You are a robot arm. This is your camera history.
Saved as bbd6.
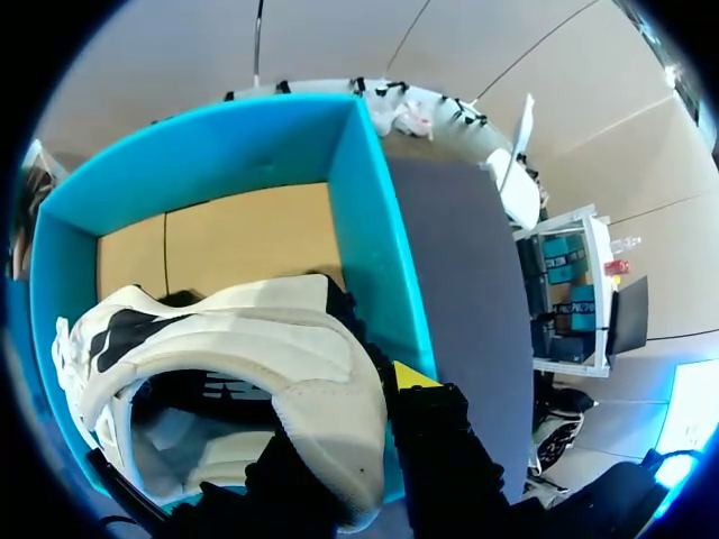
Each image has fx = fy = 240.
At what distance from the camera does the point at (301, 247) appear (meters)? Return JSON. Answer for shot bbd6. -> {"value_m": 0.249}
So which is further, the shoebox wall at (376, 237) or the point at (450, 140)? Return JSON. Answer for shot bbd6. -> {"value": "point at (450, 140)"}
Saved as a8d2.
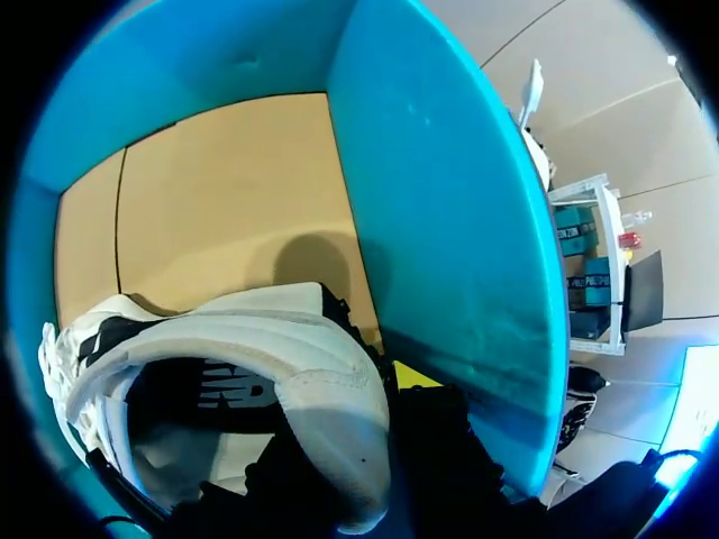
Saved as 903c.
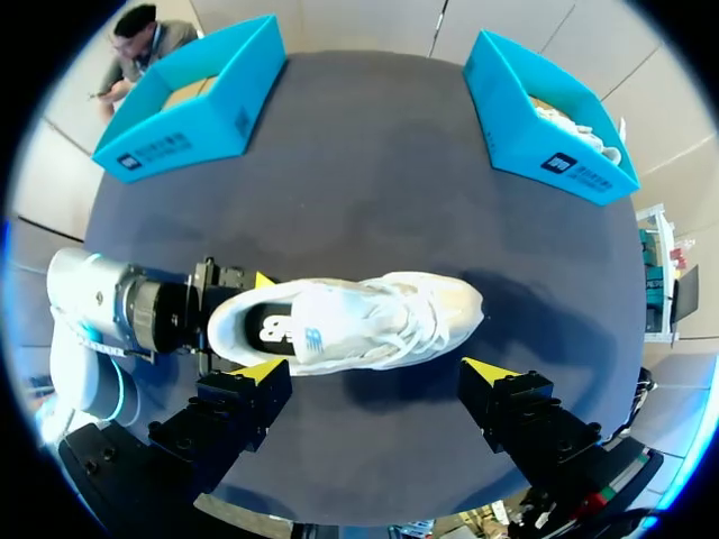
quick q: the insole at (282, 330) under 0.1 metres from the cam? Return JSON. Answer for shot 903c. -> {"value": false}
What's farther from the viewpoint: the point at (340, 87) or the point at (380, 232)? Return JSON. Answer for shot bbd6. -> {"value": "point at (340, 87)"}
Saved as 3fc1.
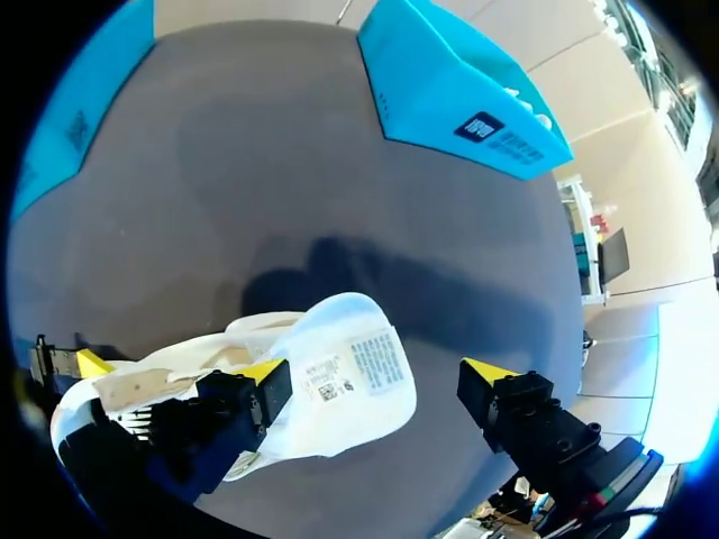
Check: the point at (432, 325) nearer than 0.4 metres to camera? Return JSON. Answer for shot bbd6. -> {"value": true}
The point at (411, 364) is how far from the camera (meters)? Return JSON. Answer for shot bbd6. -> {"value_m": 0.143}
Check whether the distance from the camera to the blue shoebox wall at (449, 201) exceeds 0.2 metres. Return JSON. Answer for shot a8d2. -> {"value": false}
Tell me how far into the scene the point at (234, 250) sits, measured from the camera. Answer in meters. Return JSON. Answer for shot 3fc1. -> {"value_m": 0.172}
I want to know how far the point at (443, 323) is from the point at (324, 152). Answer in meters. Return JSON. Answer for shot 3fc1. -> {"value_m": 0.226}
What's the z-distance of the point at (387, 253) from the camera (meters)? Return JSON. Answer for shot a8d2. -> {"value_m": 0.135}
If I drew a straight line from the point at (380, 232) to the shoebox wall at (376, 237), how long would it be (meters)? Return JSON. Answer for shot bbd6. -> {"value_m": 0.008}
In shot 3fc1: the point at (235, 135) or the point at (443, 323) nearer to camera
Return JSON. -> {"value": "point at (235, 135)"}
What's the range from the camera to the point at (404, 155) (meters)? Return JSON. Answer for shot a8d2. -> {"value_m": 0.093}
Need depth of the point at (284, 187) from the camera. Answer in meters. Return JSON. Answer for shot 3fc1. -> {"value_m": 0.197}
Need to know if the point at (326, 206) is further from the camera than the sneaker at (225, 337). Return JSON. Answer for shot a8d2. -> {"value": true}
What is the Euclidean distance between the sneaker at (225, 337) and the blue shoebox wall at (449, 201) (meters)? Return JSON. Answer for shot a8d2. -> {"value_m": 0.092}
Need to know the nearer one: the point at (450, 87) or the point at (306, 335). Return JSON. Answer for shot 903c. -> {"value": "point at (306, 335)"}
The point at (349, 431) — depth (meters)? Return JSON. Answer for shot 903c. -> {"value_m": 0.267}
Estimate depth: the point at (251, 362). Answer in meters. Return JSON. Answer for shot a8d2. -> {"value_m": 0.066}
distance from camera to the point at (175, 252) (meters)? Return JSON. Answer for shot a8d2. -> {"value_m": 0.126}
